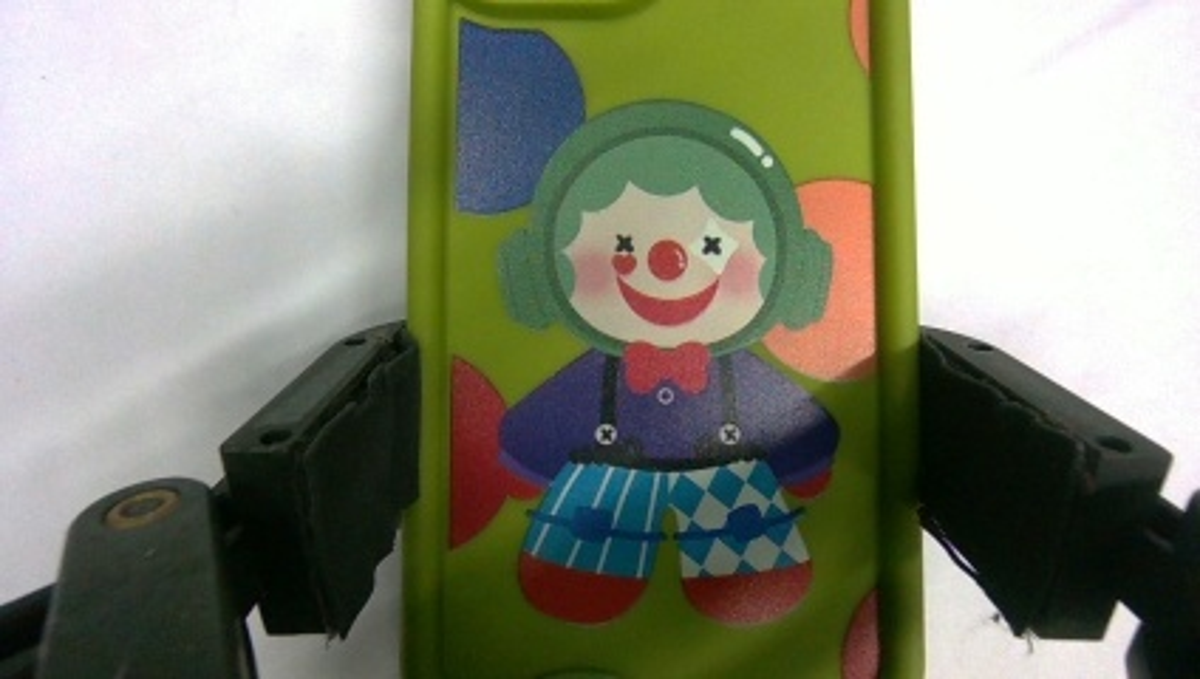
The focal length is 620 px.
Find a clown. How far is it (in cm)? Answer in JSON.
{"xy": [666, 352], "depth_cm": 8.1}
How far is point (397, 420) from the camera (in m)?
0.076
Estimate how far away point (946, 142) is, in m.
0.108
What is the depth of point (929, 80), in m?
0.110
